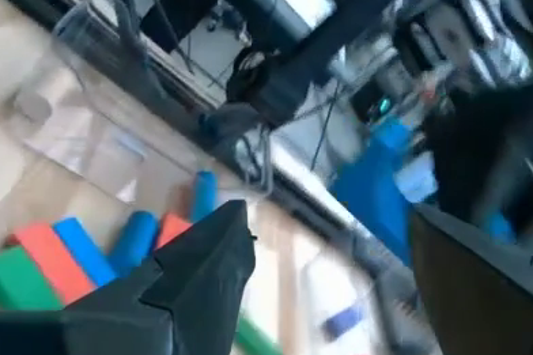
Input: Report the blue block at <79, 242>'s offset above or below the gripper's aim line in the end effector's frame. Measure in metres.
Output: Down: 0.147 m.
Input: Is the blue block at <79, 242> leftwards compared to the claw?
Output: Yep.
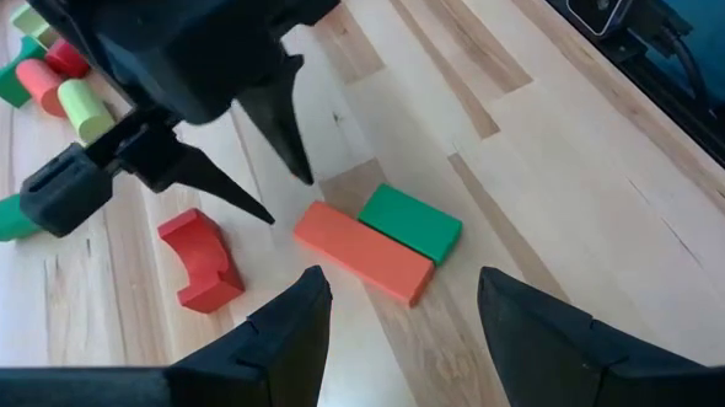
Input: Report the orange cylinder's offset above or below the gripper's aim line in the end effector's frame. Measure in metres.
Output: Up: 0.053 m.
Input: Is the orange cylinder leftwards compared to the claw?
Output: Yep.
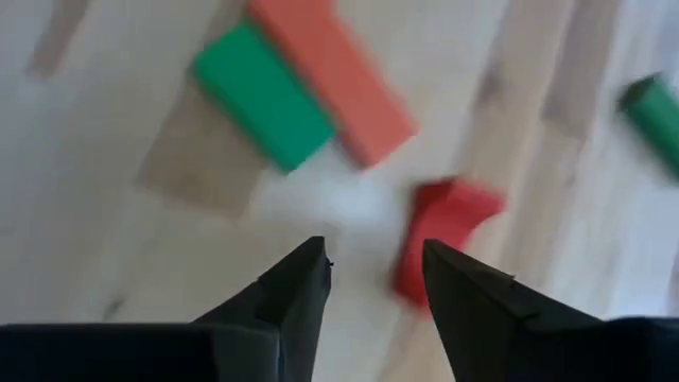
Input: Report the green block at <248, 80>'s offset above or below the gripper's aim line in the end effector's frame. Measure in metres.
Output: Up: 0.049 m.
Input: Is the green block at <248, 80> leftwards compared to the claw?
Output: Yep.
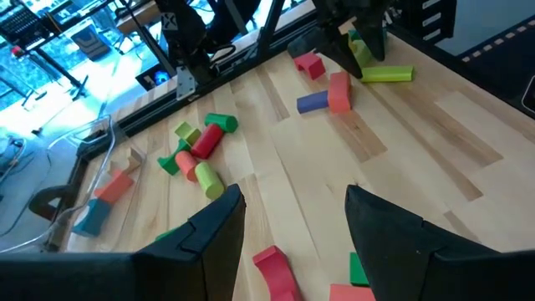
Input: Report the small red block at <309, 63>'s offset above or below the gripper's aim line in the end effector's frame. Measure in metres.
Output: Up: 0.042 m.
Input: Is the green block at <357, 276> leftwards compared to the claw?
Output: Nope.
